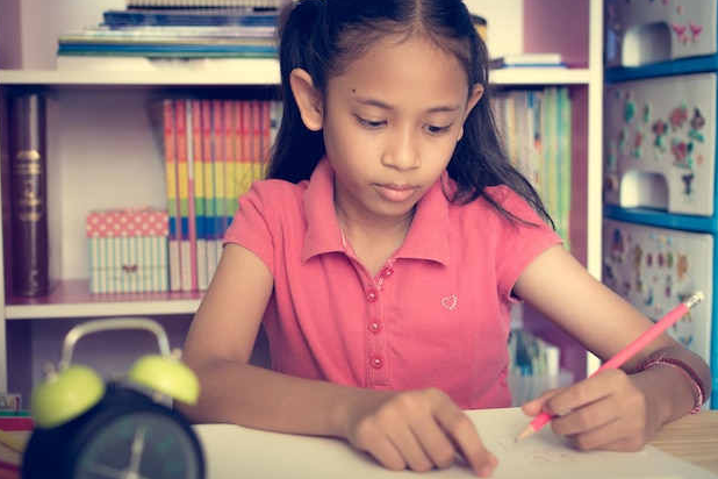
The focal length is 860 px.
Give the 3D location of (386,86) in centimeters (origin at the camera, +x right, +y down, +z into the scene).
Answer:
(3, -16, 93)

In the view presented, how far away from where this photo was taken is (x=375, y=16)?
0.97 metres

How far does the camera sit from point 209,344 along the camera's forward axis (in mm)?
913

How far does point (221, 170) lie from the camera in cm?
161

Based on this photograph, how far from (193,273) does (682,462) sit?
112 cm

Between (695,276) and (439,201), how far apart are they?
0.61m

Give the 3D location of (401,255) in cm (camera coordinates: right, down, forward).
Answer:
(5, 2, 105)

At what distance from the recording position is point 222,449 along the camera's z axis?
660 millimetres

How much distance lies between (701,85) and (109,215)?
1070 mm

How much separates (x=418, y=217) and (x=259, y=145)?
0.62 meters

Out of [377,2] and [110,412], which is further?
[377,2]

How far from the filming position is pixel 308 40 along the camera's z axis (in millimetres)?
1098

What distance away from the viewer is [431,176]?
3.13 feet

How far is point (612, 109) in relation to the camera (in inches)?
70.5

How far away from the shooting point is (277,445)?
2.21 feet

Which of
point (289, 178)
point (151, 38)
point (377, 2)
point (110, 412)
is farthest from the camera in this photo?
point (151, 38)

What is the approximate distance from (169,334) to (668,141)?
1.10 meters

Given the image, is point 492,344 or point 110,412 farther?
point 492,344

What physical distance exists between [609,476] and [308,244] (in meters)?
0.55

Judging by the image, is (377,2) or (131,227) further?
(131,227)

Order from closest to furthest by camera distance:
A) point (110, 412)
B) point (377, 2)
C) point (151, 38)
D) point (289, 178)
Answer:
point (110, 412)
point (377, 2)
point (289, 178)
point (151, 38)

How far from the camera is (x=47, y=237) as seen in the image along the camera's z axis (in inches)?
61.7

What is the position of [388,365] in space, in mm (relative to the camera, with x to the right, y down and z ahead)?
(36, 154, 1052)
